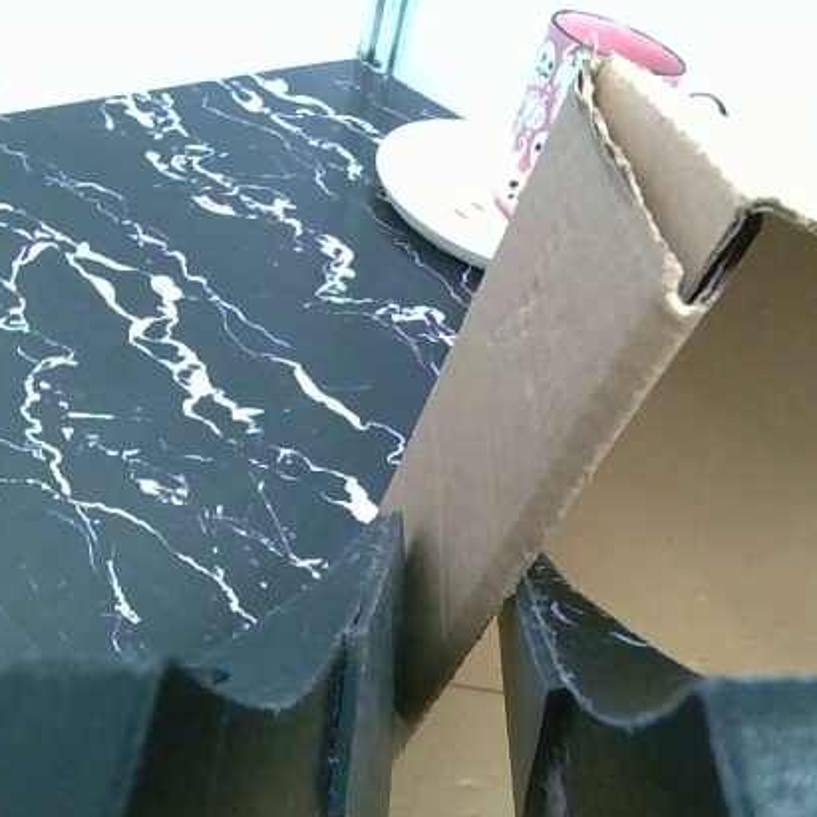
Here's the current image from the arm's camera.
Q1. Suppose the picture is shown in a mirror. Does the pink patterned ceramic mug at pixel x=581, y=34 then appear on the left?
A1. yes

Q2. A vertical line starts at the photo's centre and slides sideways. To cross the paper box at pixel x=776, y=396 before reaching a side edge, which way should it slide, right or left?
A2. right

